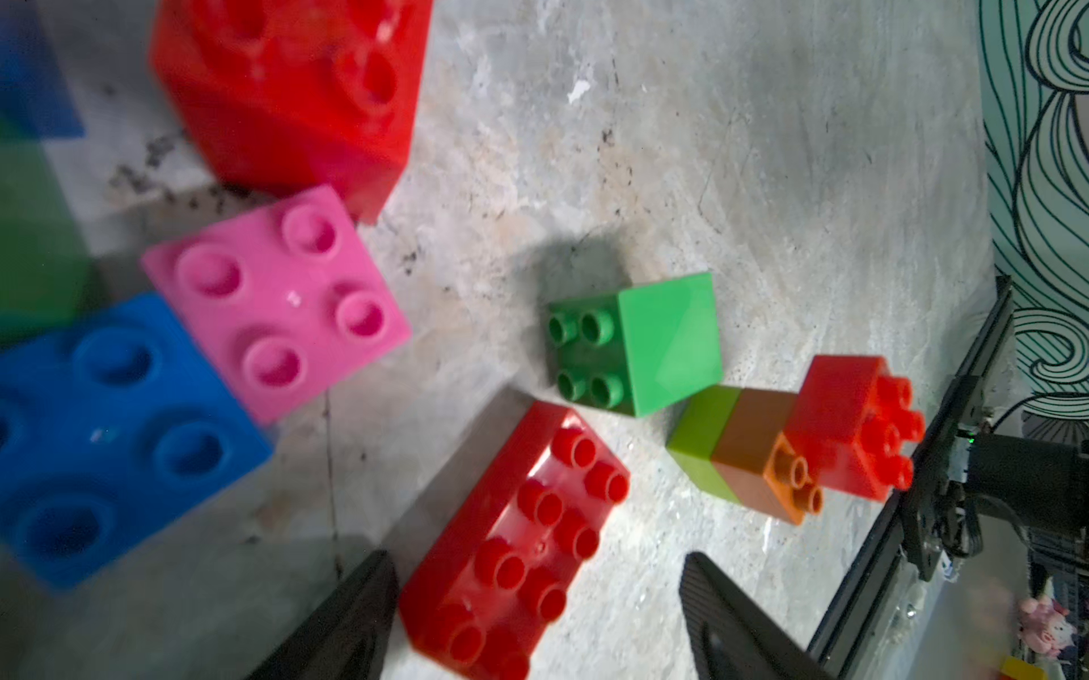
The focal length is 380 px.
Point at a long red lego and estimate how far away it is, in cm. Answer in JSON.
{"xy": [485, 591], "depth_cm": 9.3}
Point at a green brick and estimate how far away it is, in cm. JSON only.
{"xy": [637, 338], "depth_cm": 10.2}
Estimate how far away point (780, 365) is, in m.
0.20
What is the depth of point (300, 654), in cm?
6.1
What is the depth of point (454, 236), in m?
0.11
